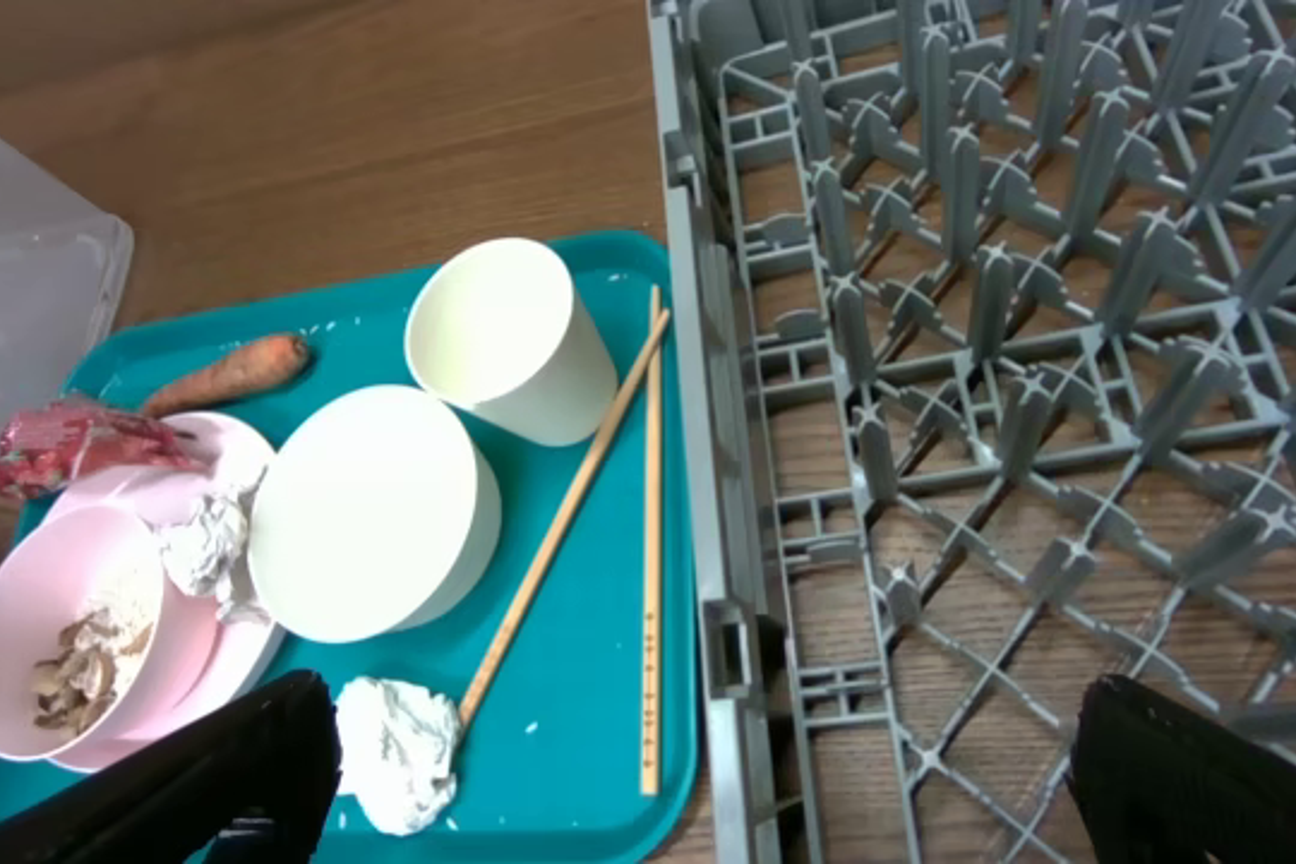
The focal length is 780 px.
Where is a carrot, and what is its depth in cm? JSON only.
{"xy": [260, 368], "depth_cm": 43.4}
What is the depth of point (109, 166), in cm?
59.3
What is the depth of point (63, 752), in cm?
35.5
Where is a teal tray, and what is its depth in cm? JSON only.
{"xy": [553, 805], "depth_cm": 32.7}
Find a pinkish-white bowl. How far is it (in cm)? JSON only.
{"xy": [99, 541], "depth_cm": 41.5}
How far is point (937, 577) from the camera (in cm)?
31.3
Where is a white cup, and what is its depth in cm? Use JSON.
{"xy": [505, 346], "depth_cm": 36.5}
